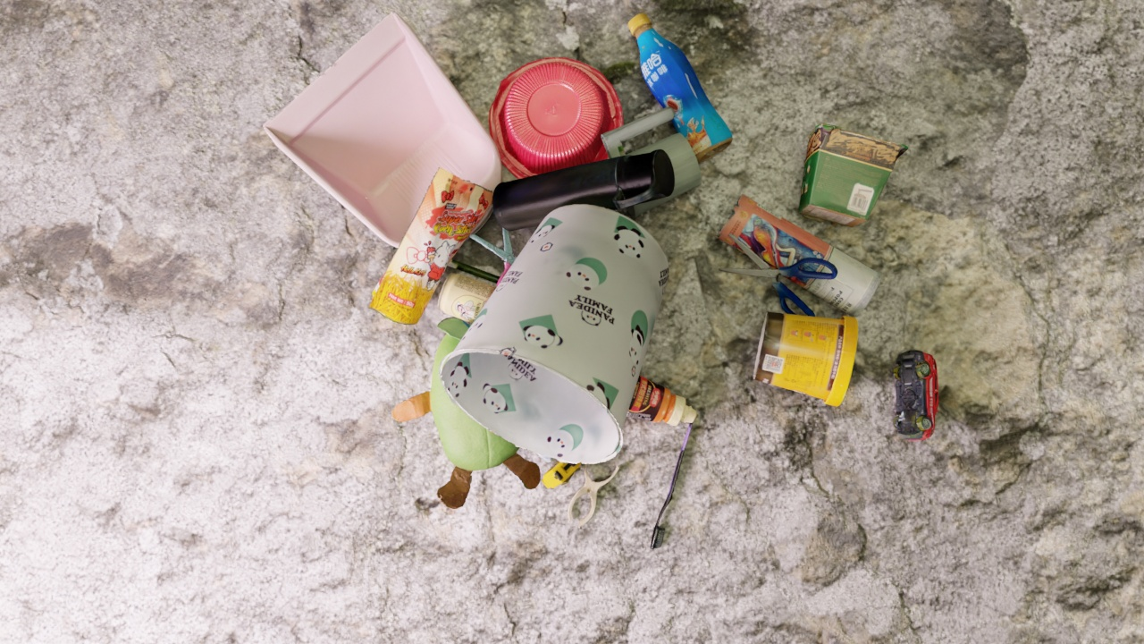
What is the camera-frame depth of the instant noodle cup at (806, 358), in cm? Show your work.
Edges: (758, 343), (854, 363)
Real span parallel to the image plane: about 12.9 cm
Apparent span = sqrt((854 - 758)^2 + (363 - 343)^2) = 98 px
Focal length: about 820 px
Depth = focal length * real span / apparent span = 820 * 12.9 / 98 = 107.9 cm
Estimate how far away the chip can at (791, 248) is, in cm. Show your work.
Edges: (729, 218), (871, 299)
Real span parallel to the image plane: about 22.1 cm
Apparent span = sqrt((871 - 729)^2 + (299 - 218)^2) = 163 px
Depth = focal length * real span / apparent span = 820 * 22.1 / 163 = 111.2 cm
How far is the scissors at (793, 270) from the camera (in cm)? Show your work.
Edges: (737, 237), (830, 279)
Real span parallel to the image plane: about 13.6 cm
Apparent span = sqrt((830 - 737)^2 + (279 - 237)^2) = 102 px
Depth = focal length * real span / apparent span = 820 * 13.6 / 102 = 109.3 cm
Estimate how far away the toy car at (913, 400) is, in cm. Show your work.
Edges: (915, 350), (916, 439)
Real span parallel to the image plane: about 12.0 cm
Apparent span = sqrt((916 - 915)^2 + (439 - 350)^2) = 89 px
Depth = focal length * real span / apparent span = 820 * 12.0 / 89 = 110.6 cm
